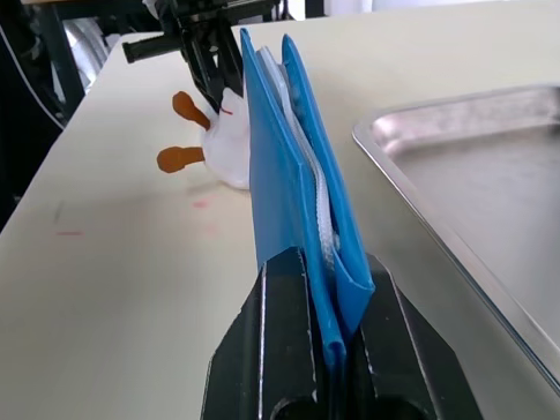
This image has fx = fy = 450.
Q1. I'm trying to tell which is farther from the camera, the pack located at [288, 156] or pixel [163, 314]. Tell me briefly.
A1. The more distant is pixel [163, 314].

Q2. how far is it the pack located at [288, 156] to pixel [163, 314]
Tell me briefly.
A2. Just about 13.6 cm.

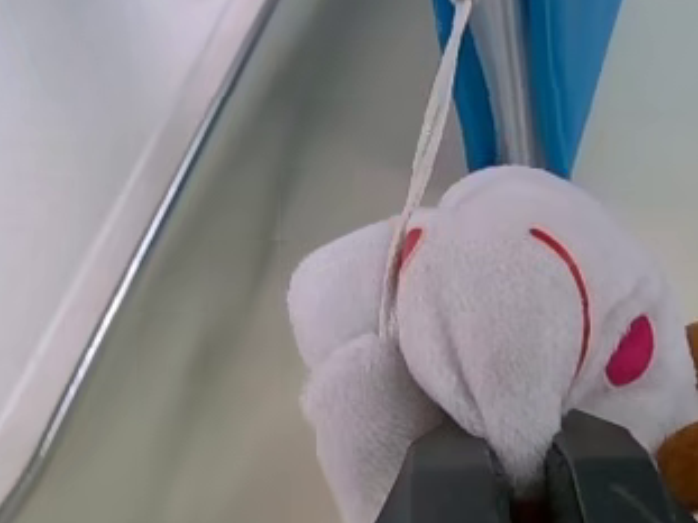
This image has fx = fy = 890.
Q3. I'm trying to tell which is farther from the camera, pixel [447, 521] or pixel [575, 158]. Tell me briefly.
A3. The more distant is pixel [575, 158].

Q4. how far is it the duck located at [501, 317] to pixel [548, 61]
Tell me briefly.
A4. Just about 9.0 cm.

